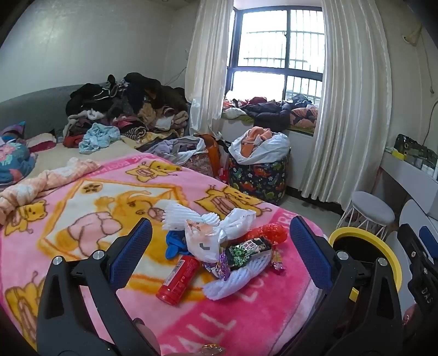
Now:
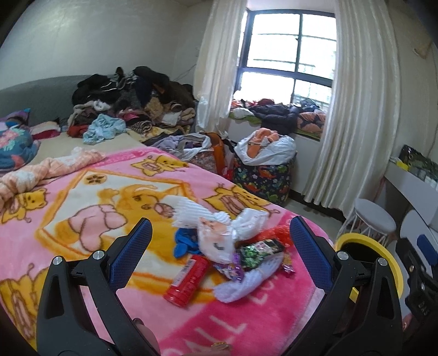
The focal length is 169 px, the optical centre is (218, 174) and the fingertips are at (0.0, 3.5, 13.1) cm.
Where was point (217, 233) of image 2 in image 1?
[203, 234]
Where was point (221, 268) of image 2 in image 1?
[209, 267]
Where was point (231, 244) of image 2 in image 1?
[217, 244]
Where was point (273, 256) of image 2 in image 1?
[260, 254]
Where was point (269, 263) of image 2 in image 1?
[257, 261]
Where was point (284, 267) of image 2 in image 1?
[273, 265]
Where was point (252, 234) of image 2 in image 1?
[240, 233]
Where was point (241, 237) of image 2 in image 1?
[228, 236]
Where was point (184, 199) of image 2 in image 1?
[173, 203]
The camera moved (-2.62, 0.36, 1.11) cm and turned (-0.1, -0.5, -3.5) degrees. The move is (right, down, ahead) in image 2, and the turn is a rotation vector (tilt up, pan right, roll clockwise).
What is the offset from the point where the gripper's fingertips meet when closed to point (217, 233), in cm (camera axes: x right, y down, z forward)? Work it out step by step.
In image 1: (203, 234)
Lens distortion: too large to triangulate
Depth ≈ 24.2 cm
Right of the camera ≈ -0.2 cm
Down from the camera ≈ 8.8 cm
Offset = (right, down, depth) - fingertips = (-0.2, 8.8, 24.2) - (0.0, 3.5, 13.1) = (-0.2, 5.3, 11.1) cm
Is that point where the fingertips would close? no
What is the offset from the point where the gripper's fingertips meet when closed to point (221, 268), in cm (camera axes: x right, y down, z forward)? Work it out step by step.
In image 1: (209, 267)
Lens distortion: too large to triangulate
Depth ≈ 23.1 cm
Right of the camera ≈ 0.3 cm
Down from the camera ≈ 14.4 cm
Offset = (right, down, depth) - fingertips = (0.3, 14.4, 23.1) - (0.0, 3.5, 13.1) = (0.3, 10.9, 10.0) cm
Is that point where the fingertips would close? no
